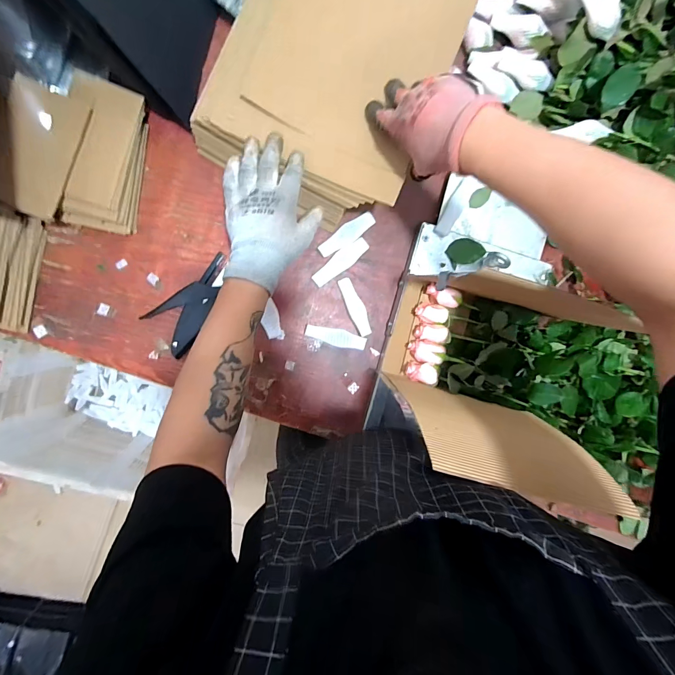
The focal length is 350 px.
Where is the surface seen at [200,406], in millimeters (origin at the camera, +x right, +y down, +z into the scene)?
(-135, 68, 350)

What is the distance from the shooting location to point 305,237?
1.341 feet

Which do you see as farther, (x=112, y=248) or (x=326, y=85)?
(x=112, y=248)

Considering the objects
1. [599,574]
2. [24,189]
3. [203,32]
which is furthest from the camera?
[203,32]

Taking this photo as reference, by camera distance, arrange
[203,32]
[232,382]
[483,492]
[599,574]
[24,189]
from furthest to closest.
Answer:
[203,32], [24,189], [232,382], [483,492], [599,574]

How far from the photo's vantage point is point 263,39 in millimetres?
405

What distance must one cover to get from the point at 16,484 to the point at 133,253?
4.688 feet

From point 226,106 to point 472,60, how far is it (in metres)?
0.354

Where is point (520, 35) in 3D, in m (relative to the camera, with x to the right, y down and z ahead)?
(0.261, -0.429, 0.504)

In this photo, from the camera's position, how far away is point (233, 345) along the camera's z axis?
1.194ft

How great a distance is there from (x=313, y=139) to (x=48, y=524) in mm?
1759

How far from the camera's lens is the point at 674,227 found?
0.212 meters

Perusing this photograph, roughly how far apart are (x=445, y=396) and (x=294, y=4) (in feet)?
1.659

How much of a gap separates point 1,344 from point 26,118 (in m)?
0.817

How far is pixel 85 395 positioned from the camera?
1.269 meters

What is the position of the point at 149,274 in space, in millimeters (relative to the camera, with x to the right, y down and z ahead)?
(-260, -87, 490)

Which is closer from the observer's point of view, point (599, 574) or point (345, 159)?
point (599, 574)

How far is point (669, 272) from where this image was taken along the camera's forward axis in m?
0.211

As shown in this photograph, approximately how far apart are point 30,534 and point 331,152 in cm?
179.6

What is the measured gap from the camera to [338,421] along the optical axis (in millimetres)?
546

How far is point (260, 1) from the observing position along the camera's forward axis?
1.313 ft

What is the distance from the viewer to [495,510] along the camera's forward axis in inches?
9.55

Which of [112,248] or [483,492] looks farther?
[112,248]
